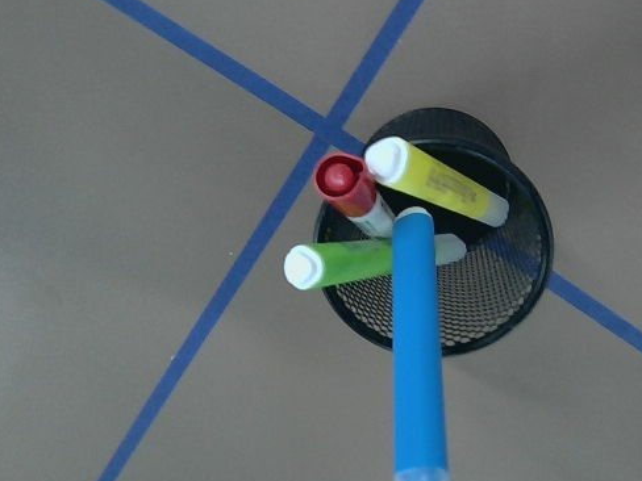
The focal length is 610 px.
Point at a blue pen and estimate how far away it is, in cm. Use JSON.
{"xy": [421, 475], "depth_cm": 14.8}
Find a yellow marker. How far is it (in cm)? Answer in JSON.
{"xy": [401, 166], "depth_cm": 19.2}
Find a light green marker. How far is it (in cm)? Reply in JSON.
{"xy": [320, 264], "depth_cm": 20.3}
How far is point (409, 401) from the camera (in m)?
0.162
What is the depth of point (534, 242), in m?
0.236
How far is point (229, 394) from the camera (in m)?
0.375
